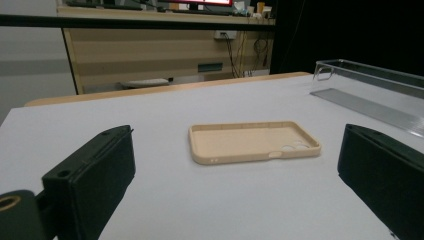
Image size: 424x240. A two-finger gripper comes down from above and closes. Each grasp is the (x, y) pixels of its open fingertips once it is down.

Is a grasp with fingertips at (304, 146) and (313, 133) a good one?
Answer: No

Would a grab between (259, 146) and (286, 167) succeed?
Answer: Yes

